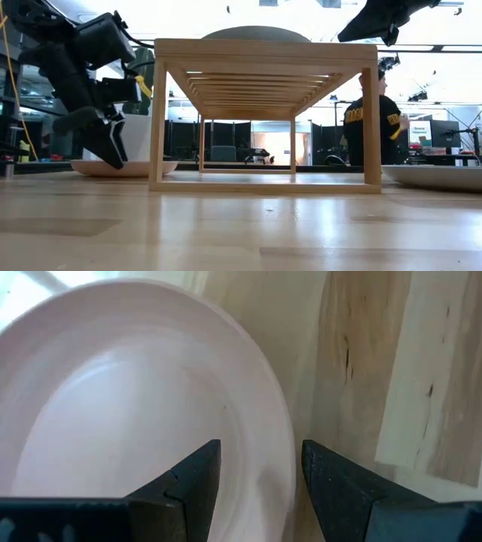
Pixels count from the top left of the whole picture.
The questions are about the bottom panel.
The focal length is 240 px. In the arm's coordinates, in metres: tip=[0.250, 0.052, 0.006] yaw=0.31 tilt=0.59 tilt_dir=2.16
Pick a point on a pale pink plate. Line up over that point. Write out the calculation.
Pale pink plate: at (128, 406)
Going straight down, the gripper lands at: (267, 451)
Gap right in the picture: about -0.080 m
Gap up in the picture: about 0.027 m
Picture right, in the arm's axes = (cos(yaw), sin(yaw)) = (cos(0.31), sin(0.31)) = (0.952, 0.305)
Picture up, in the arm's axes = (-sin(yaw), cos(yaw)) = (-0.305, 0.952)
Move = gap right * picture right + gap up * picture up = -0.080 * (0.952, 0.305) + 0.027 * (-0.305, 0.952) = (-0.084, 0.001) m
Target = tip + move = (0.250, 0.052) + (-0.084, 0.001) = (0.166, 0.053) m
Distance to move = sqrt((-0.084)^2 + 0.001^2) = 0.084 m
Lined up before the move (within 0.02 m)? 0.084 >= 0.02, so no
